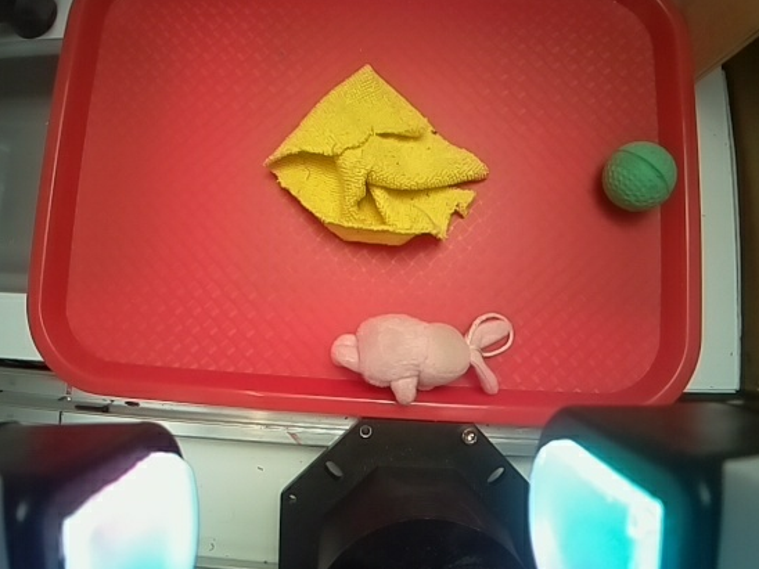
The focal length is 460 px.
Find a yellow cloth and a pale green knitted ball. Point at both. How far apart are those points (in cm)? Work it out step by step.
Yellow cloth: pixel (374, 161), depth ≈ 28.4 cm
Pale green knitted ball: pixel (641, 177), depth ≈ 25.9 cm
Offset in the image plane ≈ 15.6 cm
Depth offset = 28.4 - 25.9 = 2.5 cm
Straight-line distance = sqrt(offset in the image plane^2 + depth offset^2) = sqrt(15.6^2 + 2.5^2) = 15.8 cm
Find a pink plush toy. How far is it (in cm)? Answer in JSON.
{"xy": [417, 355], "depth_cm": 25.0}
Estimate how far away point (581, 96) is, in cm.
29.9
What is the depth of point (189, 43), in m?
0.306
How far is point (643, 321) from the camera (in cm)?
28.7
